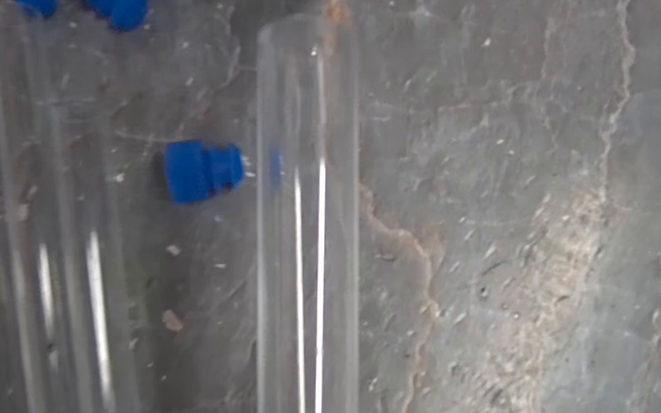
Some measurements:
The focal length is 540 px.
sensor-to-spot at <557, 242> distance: 155 millimeters
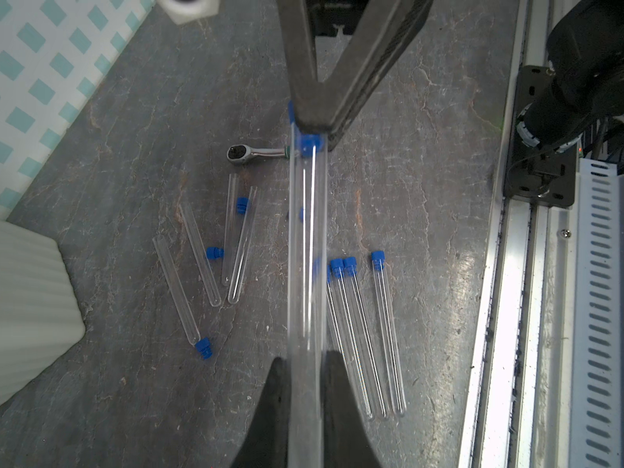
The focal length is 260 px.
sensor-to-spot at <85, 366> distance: 325 millimeters
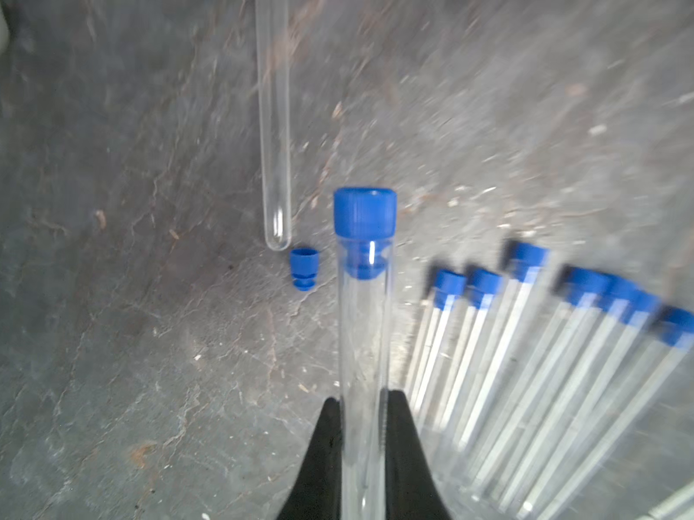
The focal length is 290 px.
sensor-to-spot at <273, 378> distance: 183 millimeters
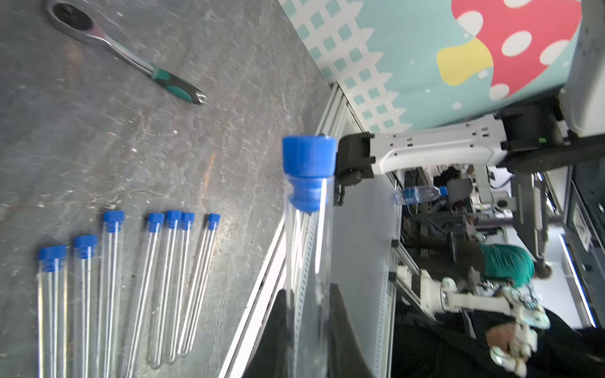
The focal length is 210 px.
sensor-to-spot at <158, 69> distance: 267 millimeters
